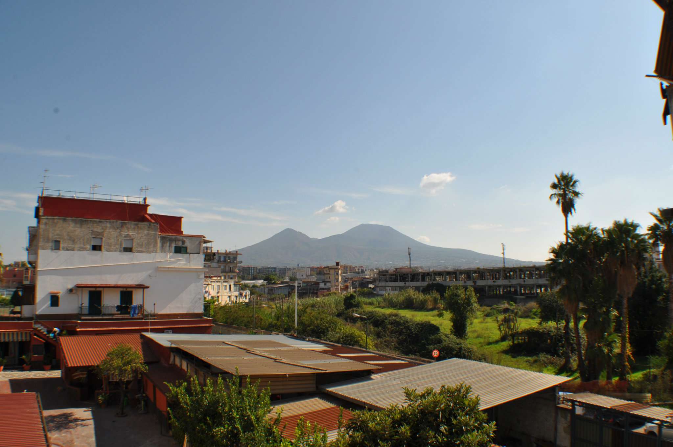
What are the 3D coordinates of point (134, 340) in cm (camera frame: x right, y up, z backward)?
(-1034, -601, -2242)

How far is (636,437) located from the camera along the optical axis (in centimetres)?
1173

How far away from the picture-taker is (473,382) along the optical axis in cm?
1251

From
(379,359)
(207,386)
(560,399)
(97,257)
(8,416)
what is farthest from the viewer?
(97,257)

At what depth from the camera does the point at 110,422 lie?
17.0m

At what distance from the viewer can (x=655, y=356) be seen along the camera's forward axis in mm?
26578

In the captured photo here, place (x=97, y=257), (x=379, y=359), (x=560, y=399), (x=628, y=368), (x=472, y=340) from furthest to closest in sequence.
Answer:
(x=472, y=340)
(x=97, y=257)
(x=628, y=368)
(x=379, y=359)
(x=560, y=399)

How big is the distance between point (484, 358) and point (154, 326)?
21646 mm

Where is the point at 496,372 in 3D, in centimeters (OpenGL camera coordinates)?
(507, -471, -1383)

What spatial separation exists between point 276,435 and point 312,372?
4.80m

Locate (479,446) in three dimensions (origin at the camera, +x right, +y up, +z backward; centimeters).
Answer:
(207, -323, -633)

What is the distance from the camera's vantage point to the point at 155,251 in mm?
32812

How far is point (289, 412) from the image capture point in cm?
1079

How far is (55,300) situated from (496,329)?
35204 millimetres

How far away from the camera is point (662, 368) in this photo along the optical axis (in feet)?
72.0

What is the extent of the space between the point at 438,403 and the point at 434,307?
172 feet

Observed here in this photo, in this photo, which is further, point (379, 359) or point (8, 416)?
point (379, 359)

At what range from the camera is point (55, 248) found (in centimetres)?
2905

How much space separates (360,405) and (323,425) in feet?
4.35

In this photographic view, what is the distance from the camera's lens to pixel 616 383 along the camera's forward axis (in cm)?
1758

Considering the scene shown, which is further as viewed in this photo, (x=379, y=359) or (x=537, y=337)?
(x=537, y=337)

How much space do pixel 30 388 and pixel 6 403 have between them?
12380 mm

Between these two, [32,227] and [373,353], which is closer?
[373,353]
